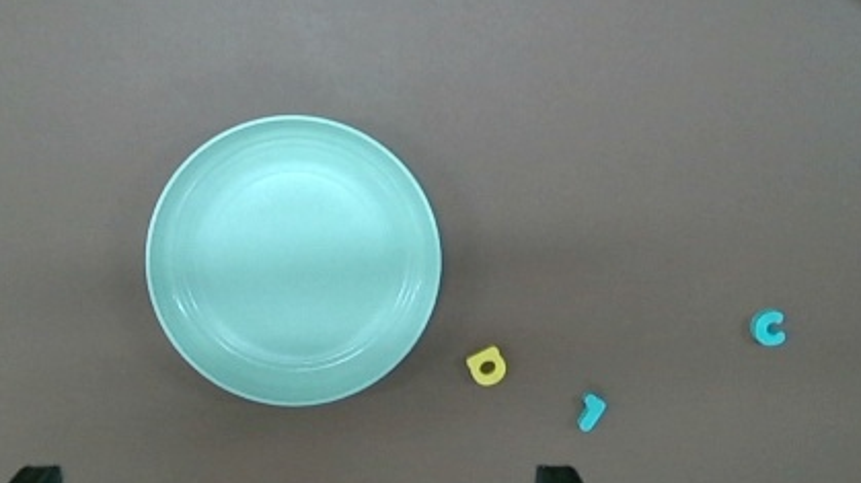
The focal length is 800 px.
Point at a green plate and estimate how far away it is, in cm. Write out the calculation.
Pixel: (292, 259)
Edge pixels: (146, 259), (440, 259)
Apparent size = 440 - 146 = 294 px
Physical size ≈ 19.8 cm
Depth = focal length × physical size / apparent size = 800 × 19.8 / 294 = 53.9 cm
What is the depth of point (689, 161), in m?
0.557
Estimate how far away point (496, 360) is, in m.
0.563
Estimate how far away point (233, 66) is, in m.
0.548
